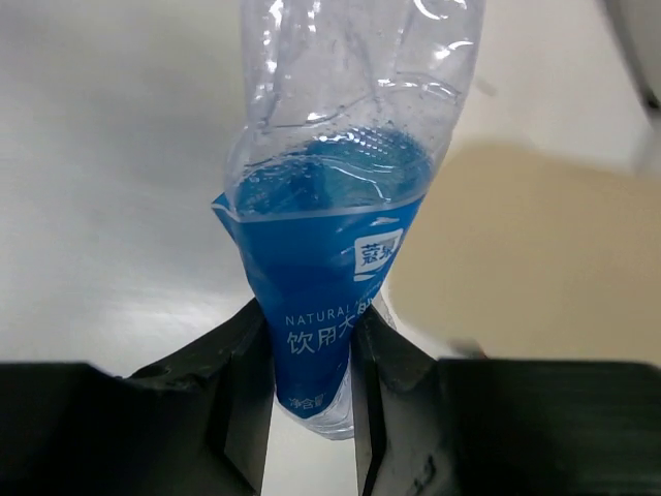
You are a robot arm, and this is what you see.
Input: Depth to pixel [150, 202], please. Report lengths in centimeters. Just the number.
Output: 20
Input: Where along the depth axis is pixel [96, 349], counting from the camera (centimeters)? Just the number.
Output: 21
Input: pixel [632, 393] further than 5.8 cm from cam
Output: Nope.
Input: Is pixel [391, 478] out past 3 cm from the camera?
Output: Yep.
